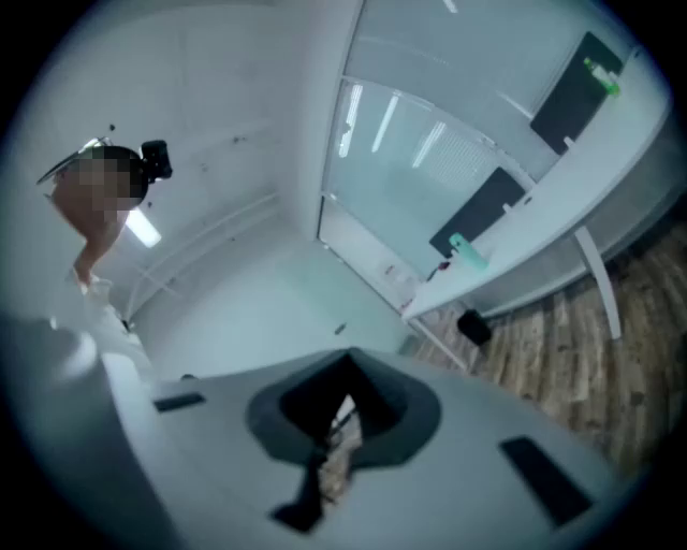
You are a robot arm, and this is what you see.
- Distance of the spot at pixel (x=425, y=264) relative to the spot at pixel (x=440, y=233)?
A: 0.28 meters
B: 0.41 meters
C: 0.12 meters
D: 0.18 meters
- B
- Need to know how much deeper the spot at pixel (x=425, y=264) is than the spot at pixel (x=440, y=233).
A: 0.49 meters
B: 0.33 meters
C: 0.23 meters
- B
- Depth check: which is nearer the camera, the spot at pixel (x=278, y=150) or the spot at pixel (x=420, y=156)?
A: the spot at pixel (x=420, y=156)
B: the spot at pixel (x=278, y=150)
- A
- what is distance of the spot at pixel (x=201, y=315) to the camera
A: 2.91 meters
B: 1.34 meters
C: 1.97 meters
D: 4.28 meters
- C
